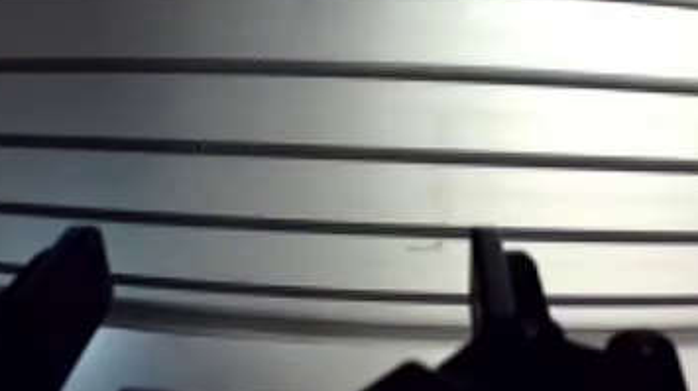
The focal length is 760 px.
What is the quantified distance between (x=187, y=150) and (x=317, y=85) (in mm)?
90

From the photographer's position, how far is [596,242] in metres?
0.440

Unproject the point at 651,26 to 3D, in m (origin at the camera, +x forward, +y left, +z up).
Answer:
(0.368, -0.159, 0.089)

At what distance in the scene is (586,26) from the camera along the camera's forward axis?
1.218 feet

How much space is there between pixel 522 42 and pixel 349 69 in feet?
0.307

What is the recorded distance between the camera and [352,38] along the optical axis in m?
0.388

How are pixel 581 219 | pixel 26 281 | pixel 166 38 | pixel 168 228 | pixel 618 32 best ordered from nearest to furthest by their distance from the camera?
pixel 26 281, pixel 618 32, pixel 166 38, pixel 581 219, pixel 168 228

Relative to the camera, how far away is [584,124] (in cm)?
40.0

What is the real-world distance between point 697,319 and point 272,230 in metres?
0.285

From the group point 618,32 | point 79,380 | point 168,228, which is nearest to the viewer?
point 618,32

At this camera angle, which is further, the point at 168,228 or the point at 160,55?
the point at 168,228

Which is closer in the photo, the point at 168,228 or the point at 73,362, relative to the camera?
the point at 73,362

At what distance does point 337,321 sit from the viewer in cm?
48.6

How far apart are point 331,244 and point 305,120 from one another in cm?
8.2

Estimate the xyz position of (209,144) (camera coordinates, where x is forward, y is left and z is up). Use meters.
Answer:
(0.433, 0.081, 0.029)

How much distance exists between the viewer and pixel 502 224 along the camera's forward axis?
0.435 m

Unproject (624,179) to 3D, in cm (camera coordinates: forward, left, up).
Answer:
(41.5, -15.8, 0.8)

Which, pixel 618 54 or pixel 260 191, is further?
pixel 260 191

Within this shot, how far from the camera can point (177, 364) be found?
1.633 ft

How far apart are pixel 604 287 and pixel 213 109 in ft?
0.858

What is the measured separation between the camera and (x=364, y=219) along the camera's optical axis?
443 mm

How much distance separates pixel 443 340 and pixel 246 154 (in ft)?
0.567

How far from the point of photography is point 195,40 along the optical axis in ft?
1.297
